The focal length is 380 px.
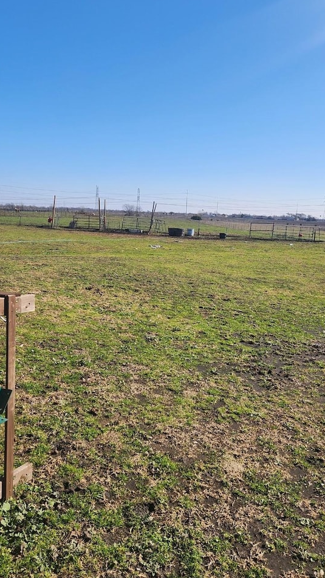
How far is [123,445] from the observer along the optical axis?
3.23 metres

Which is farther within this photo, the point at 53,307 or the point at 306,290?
the point at 306,290

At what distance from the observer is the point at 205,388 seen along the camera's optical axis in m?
4.52

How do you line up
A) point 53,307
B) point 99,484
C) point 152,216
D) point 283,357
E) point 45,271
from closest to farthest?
point 99,484
point 283,357
point 53,307
point 45,271
point 152,216

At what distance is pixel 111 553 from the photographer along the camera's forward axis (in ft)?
7.11

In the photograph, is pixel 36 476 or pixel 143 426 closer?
pixel 36 476

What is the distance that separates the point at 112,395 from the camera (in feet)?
13.5

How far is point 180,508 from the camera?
257 centimetres

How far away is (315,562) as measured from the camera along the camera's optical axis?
2.26m

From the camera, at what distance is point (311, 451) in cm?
343

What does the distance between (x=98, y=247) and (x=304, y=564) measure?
17.1 meters

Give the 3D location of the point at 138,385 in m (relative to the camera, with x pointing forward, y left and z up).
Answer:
(4.42, 0.28, -1.12)

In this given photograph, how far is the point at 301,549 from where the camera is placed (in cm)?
235

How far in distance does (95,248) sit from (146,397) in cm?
1428

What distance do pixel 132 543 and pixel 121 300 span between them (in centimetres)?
618

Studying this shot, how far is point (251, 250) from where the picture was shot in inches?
876

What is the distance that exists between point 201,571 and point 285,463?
138 centimetres

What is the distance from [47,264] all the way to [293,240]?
2492 centimetres

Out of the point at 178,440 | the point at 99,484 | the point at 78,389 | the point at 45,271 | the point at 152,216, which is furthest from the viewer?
the point at 152,216

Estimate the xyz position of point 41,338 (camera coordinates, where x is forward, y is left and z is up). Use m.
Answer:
(5.63, 1.80, -0.74)

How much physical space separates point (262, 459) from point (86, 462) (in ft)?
4.85

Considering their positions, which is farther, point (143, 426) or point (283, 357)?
point (283, 357)

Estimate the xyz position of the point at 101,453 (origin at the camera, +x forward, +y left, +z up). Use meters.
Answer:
(3.10, 0.50, -1.36)
